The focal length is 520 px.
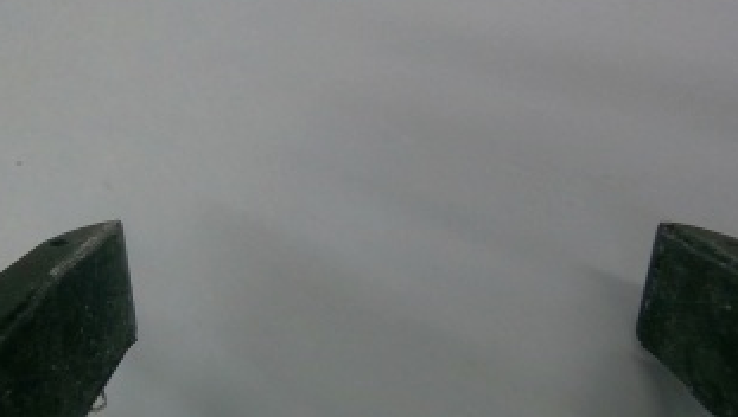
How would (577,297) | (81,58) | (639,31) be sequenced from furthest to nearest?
(81,58)
(639,31)
(577,297)

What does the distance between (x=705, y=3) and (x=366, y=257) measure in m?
0.101

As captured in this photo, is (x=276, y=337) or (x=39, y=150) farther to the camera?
(x=39, y=150)

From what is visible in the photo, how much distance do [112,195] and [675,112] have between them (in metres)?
0.133

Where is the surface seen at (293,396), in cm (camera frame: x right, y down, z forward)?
(-1.5, 3.7, 10.0)

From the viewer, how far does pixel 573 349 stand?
98mm

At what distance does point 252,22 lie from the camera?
0.477 feet

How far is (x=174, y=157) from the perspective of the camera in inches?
5.07

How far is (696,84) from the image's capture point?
11.8 centimetres

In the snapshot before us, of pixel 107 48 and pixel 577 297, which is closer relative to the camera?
pixel 577 297

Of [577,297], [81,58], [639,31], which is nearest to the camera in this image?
[577,297]

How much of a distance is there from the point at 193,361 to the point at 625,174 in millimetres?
99

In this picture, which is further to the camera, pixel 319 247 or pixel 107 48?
pixel 107 48

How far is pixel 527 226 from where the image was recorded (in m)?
0.109

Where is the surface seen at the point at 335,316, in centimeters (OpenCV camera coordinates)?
(-0.7, 2.2, 10.6)

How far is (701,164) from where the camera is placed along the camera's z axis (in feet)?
0.360

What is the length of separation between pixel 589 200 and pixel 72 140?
130mm

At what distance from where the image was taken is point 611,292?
3.98 inches

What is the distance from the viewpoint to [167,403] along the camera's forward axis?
4.04 inches

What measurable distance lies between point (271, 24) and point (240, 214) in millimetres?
59

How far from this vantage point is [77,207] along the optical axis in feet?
0.414

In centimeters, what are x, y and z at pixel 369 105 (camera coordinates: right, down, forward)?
(0.0, -2.5, 12.7)
